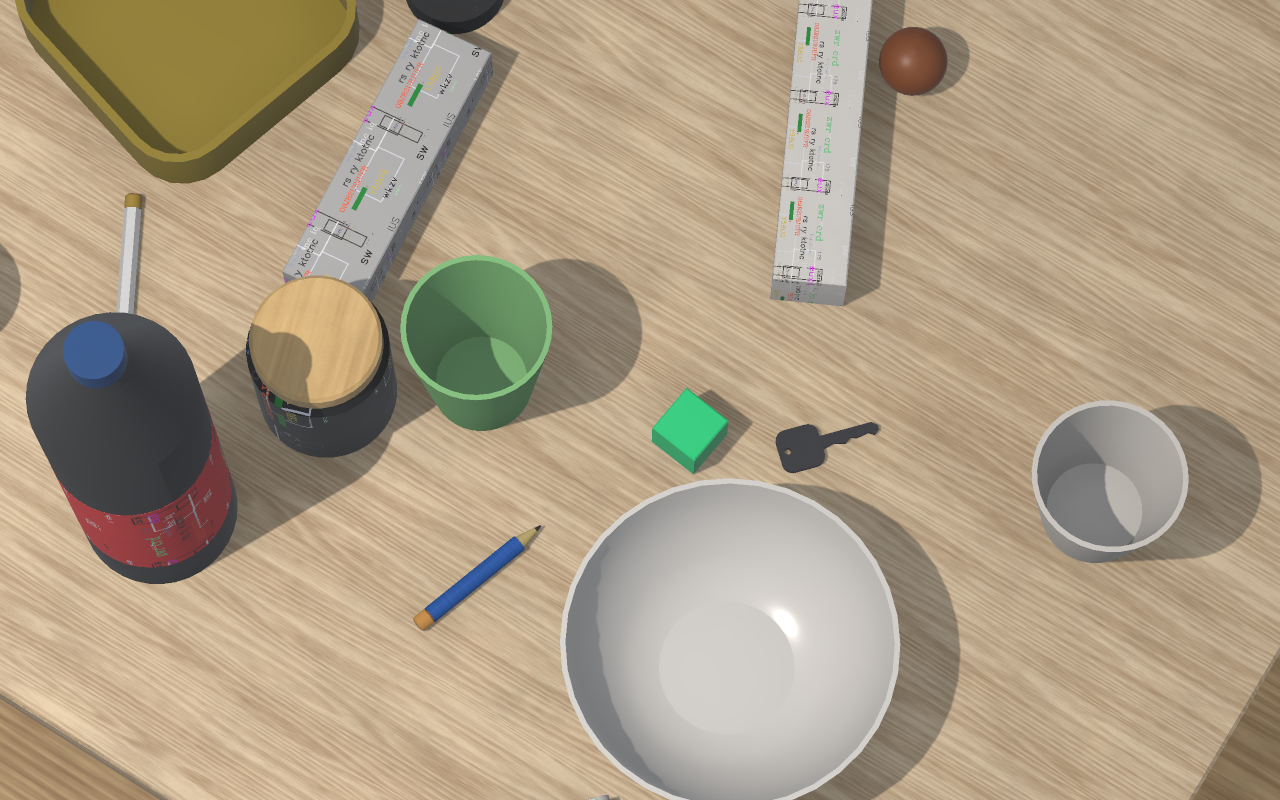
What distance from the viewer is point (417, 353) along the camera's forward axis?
2.244 m

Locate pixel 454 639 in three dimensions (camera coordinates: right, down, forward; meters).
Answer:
(-0.104, 0.134, 2.271)

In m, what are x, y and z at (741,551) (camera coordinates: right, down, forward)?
(0.057, 0.085, 2.267)

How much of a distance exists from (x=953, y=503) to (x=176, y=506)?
450mm

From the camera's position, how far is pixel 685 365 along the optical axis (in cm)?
231.6

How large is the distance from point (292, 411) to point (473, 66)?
0.247 meters

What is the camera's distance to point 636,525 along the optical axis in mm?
2234

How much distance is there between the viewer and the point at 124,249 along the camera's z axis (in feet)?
7.621

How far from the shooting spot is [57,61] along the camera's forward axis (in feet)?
7.626

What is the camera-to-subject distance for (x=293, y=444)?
2.282m

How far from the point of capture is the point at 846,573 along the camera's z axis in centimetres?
224.2

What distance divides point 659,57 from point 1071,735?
1.521ft

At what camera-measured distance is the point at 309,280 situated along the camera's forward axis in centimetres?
221.4

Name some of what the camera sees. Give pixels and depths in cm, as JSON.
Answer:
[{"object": "block", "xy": [690, 431], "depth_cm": 227.4}, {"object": "cup", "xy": [1108, 480], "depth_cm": 229.5}]

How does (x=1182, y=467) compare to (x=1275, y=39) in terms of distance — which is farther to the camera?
(x=1275, y=39)

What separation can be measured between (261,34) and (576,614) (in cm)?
40.7
